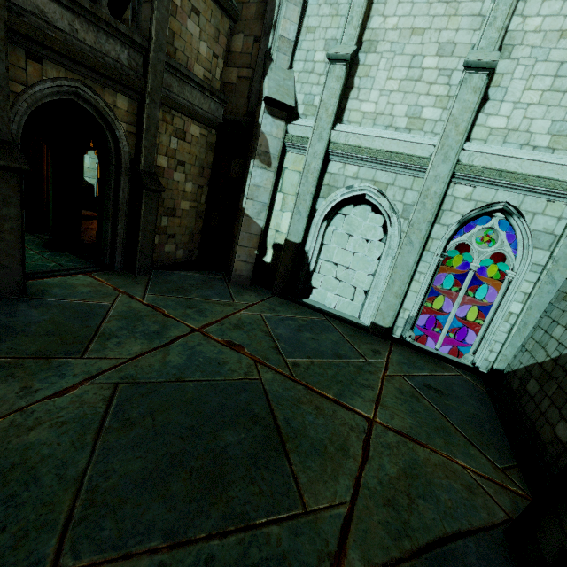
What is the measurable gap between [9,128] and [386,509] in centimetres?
863

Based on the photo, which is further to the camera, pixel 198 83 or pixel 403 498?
pixel 198 83

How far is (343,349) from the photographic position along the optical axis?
725 cm

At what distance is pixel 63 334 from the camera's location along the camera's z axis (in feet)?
16.9

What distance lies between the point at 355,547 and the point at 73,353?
489 centimetres

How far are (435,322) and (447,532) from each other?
233 inches

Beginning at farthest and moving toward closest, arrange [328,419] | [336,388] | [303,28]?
[303,28], [336,388], [328,419]

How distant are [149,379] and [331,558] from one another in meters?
3.41

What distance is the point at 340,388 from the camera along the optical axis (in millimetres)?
5637

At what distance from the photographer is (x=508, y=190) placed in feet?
22.5

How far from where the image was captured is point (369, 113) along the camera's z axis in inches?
316

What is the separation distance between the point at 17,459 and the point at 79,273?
19.3 ft

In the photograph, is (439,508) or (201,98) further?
(201,98)

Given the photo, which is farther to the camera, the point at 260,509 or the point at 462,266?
the point at 462,266

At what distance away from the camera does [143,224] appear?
26.5 ft

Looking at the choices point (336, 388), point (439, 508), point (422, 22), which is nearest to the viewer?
point (439, 508)

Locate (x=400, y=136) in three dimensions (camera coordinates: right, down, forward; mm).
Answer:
(3109, -3913, 7566)

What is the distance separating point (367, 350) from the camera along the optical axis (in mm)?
7543

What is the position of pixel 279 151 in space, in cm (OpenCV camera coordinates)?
(-13, -413, 891)

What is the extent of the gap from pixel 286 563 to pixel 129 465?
77.3 inches

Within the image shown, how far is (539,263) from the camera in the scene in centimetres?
684

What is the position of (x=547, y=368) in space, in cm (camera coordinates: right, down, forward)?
(527, 170, 565)

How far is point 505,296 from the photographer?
7.30m
